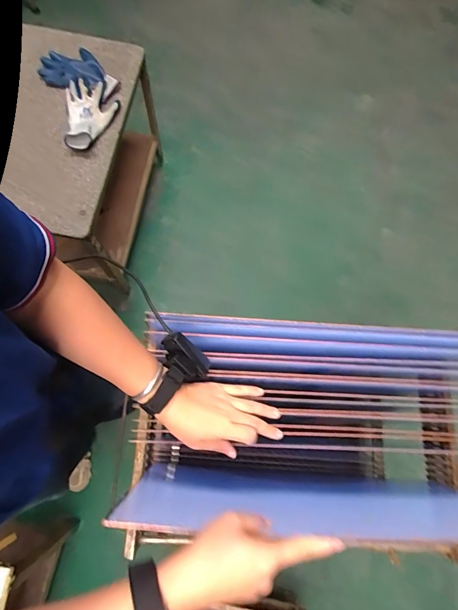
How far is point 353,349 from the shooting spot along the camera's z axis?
1.852ft

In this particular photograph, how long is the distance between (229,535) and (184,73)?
1806mm

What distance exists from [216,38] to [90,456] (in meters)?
1.834

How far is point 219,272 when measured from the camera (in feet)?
4.826

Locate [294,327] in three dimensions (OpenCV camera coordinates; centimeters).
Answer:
(10.0, 3.4, 55.5)

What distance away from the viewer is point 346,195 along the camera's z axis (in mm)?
1566

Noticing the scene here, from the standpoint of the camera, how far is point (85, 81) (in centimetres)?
94.9

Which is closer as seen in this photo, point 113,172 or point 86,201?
point 86,201

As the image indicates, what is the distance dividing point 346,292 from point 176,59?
4.169ft

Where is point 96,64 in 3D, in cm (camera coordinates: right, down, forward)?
(-35.2, -63.6, 96.6)

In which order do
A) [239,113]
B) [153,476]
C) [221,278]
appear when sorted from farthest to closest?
1. [239,113]
2. [221,278]
3. [153,476]

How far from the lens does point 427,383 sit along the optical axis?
0.559 metres

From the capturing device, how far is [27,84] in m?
0.941

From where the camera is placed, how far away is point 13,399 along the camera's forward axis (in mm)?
301

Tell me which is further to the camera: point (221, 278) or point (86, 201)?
point (221, 278)

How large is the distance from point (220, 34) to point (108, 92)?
1.032 metres

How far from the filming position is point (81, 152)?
0.917m

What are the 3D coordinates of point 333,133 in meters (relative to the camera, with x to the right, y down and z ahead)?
(0.465, -0.764, 1.625)

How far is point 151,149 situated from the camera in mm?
1310

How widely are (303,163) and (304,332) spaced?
1232 millimetres

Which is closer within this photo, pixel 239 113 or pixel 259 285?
pixel 259 285

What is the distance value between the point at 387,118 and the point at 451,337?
1.557 m

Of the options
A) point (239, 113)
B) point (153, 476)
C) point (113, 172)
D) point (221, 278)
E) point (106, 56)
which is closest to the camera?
point (153, 476)
